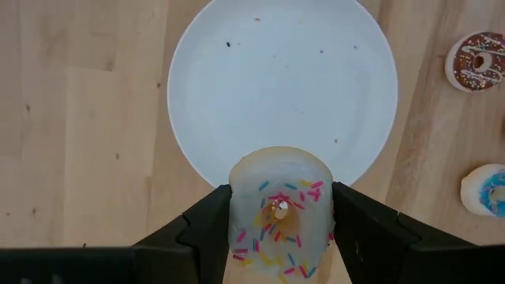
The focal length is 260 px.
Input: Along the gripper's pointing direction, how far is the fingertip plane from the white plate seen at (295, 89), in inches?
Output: 5.6 in.
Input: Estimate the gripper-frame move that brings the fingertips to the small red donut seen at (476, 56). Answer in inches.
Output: 6.8 in to the right / 2.1 in up / 5.0 in forward.
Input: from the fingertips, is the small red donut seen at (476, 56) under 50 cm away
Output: Yes.
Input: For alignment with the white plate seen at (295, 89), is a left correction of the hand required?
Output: No.
